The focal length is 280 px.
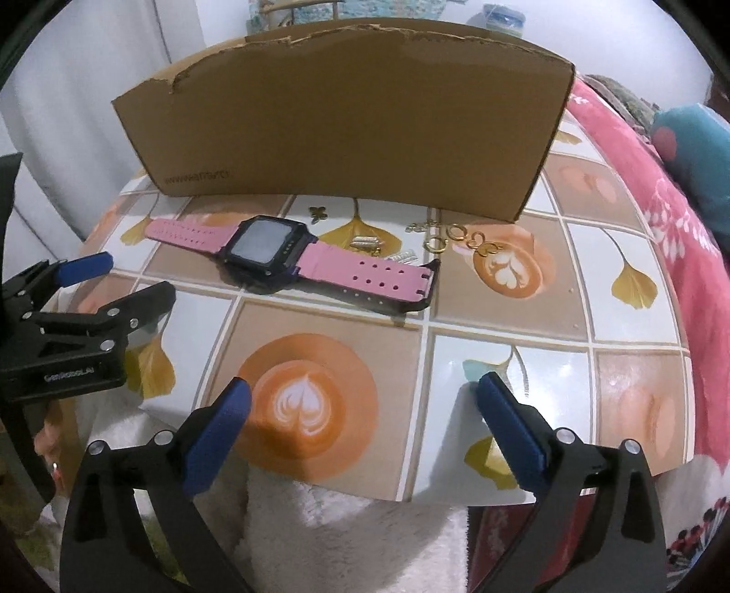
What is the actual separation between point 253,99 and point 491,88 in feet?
0.411

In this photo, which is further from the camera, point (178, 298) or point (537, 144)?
point (178, 298)

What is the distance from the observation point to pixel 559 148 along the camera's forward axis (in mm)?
200

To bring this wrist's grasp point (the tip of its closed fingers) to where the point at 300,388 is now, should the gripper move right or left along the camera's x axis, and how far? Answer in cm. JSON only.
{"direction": "left", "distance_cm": 2.8}

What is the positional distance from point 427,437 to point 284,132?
173mm

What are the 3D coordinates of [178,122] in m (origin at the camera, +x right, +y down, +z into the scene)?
(-0.126, -0.123, 0.132)

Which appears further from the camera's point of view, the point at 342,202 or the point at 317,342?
the point at 342,202

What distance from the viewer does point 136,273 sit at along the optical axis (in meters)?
0.154

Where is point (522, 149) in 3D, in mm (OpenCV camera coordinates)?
(83, -79, 113)

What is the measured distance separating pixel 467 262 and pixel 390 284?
5.2 cm

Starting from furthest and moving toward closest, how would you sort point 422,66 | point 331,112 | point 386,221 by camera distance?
point 386,221 > point 331,112 > point 422,66

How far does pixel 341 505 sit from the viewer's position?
9.0cm

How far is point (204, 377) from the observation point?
0.383 ft

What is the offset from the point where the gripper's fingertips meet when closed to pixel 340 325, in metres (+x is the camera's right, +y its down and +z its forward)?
(-0.011, -0.026, 0.001)

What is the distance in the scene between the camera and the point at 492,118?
10.4 cm

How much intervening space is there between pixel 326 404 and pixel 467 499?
0.239 ft

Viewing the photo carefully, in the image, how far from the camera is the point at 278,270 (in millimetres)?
130

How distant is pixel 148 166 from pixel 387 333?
0.788ft

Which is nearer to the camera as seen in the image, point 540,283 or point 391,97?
point 391,97

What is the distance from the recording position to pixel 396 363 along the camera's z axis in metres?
0.119

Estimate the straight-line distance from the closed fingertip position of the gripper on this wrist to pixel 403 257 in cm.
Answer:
6.7

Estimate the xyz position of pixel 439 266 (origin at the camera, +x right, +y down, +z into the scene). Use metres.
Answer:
(0.040, -0.018, 0.143)

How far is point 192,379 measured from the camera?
11.6 cm

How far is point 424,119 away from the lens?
0.116m

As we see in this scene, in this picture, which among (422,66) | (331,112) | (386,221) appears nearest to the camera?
(422,66)

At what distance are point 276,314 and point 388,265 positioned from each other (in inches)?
2.32

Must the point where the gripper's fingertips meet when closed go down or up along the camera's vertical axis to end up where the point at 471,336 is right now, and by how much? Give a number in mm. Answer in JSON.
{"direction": "up", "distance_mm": 20}
